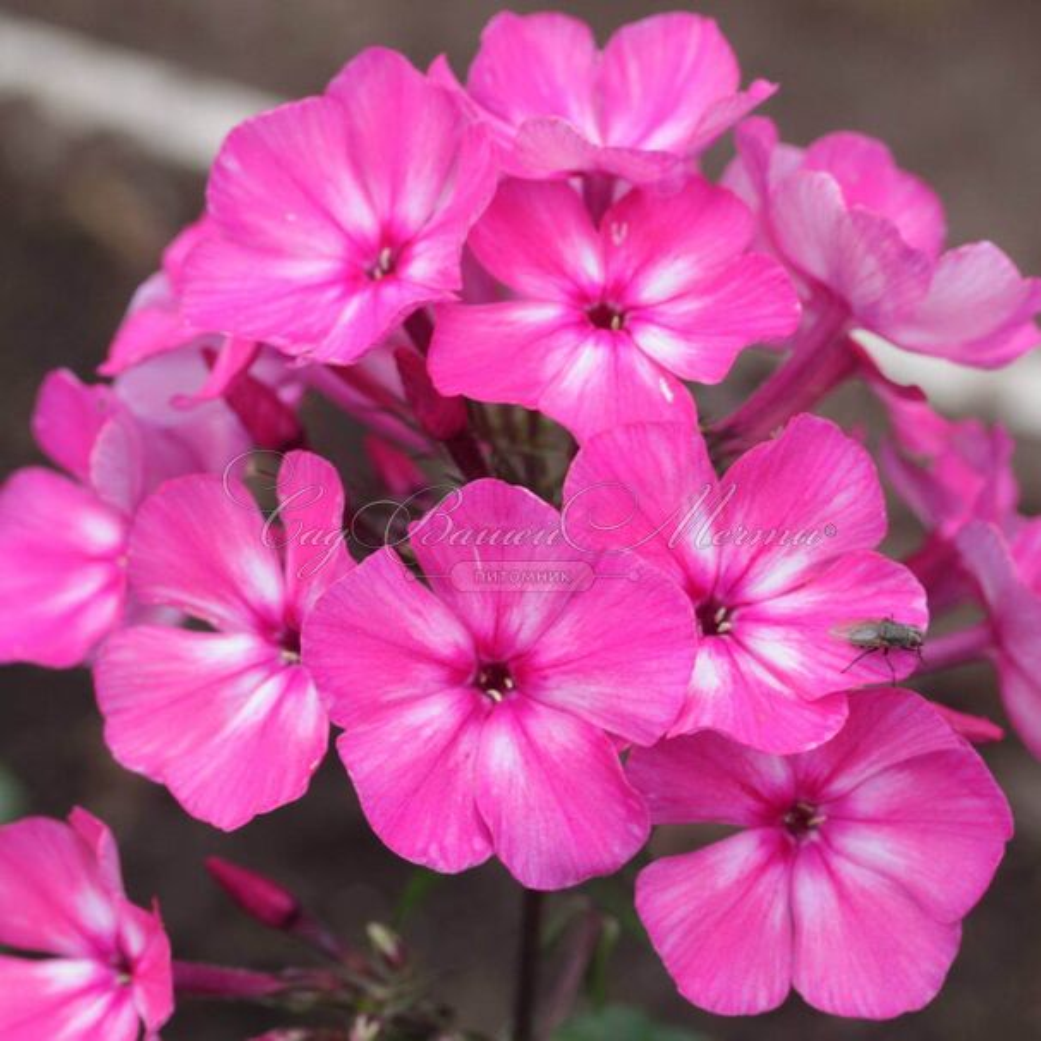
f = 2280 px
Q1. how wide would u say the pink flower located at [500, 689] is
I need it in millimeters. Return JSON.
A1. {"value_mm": 33}

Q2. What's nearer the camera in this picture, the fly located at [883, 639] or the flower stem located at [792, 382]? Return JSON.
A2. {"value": "fly"}

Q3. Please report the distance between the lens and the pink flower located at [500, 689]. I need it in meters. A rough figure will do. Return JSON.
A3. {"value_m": 0.19}

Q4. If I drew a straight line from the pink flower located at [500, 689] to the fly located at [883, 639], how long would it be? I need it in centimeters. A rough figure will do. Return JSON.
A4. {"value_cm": 3}

